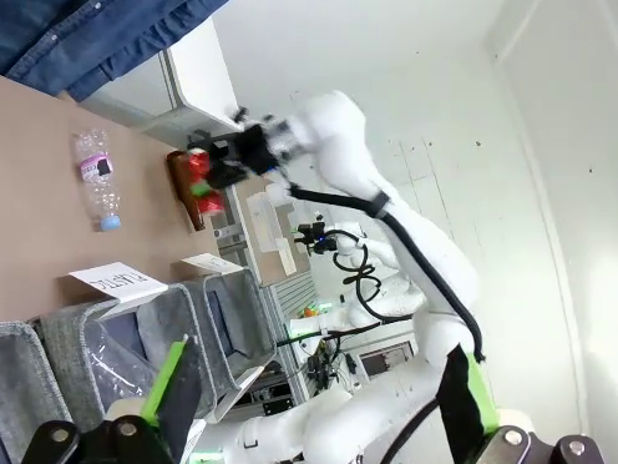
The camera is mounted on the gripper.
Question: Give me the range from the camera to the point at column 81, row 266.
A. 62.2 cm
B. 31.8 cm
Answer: A

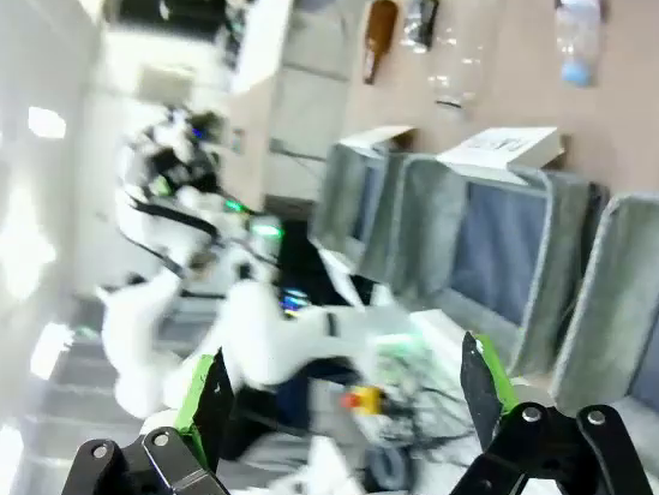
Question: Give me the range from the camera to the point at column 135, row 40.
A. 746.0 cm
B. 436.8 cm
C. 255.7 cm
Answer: B

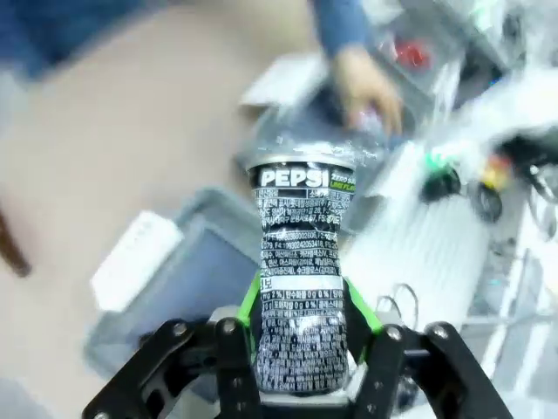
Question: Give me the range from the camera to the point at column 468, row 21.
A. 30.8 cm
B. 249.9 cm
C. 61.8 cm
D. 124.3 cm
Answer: D

